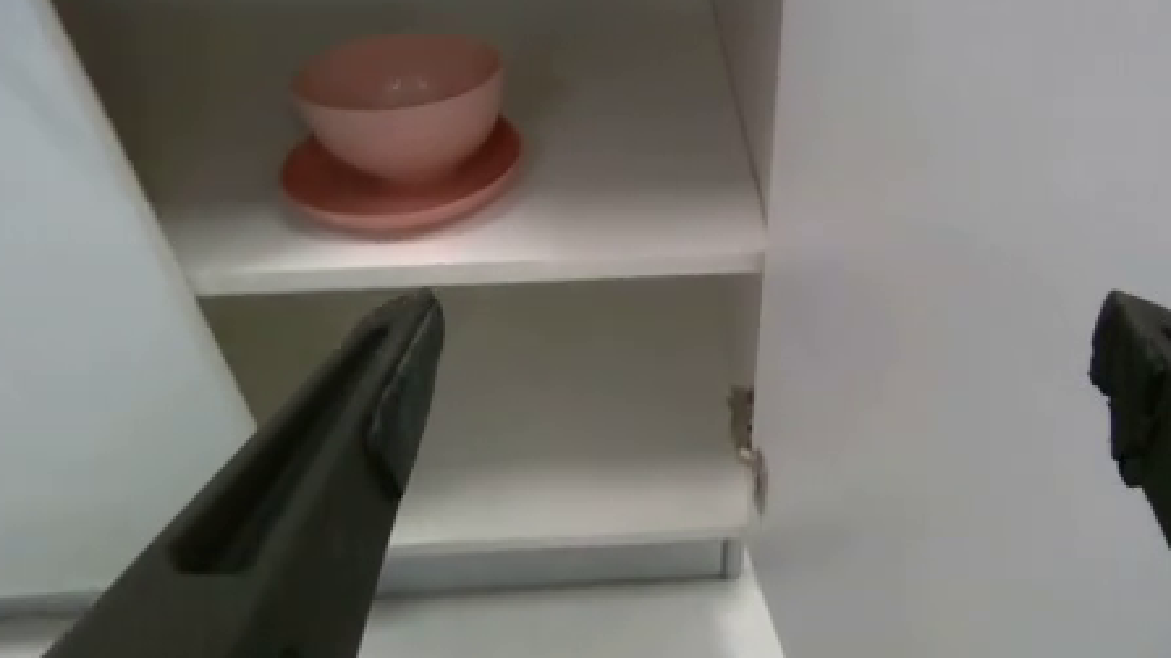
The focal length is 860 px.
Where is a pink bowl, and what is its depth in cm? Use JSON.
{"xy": [399, 74], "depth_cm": 63.6}
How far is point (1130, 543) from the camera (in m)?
0.23
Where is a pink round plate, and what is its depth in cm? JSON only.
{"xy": [365, 205], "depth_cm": 55.6}
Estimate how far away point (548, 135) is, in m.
0.65
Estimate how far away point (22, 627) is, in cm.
79.8
